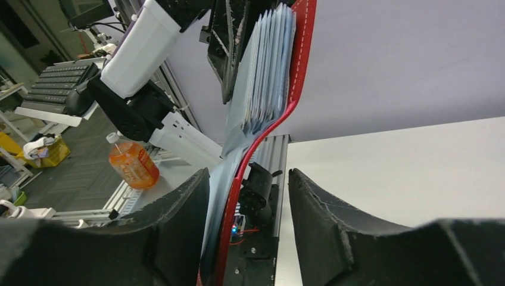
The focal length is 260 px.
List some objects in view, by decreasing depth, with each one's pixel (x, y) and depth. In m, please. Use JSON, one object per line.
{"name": "yellow plastic crate", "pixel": [59, 151], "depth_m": 2.926}
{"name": "orange drink bottle", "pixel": [130, 159], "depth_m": 0.747}
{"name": "black keyboard", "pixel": [50, 92], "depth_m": 0.652}

